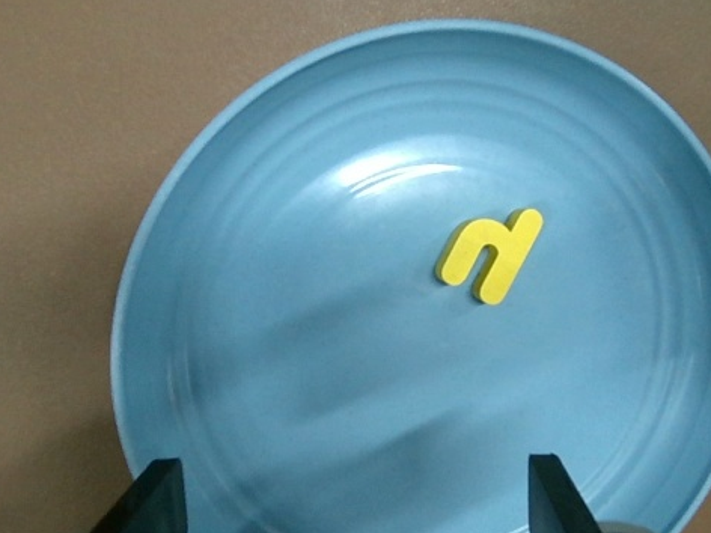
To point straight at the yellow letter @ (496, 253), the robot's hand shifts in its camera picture up.
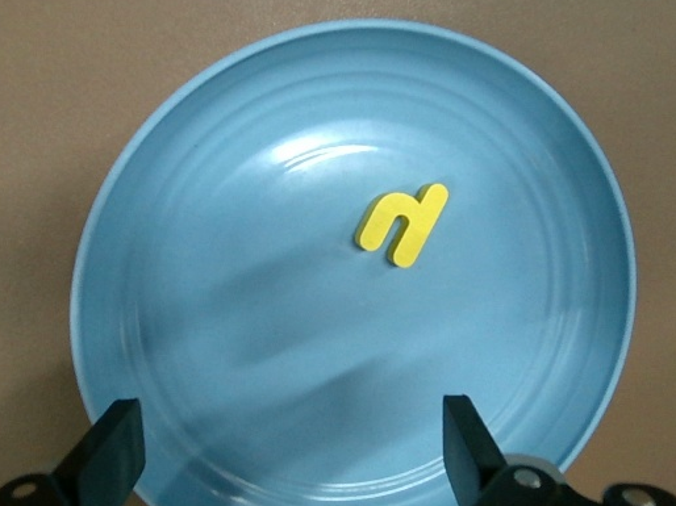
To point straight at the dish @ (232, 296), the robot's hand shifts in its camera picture up.
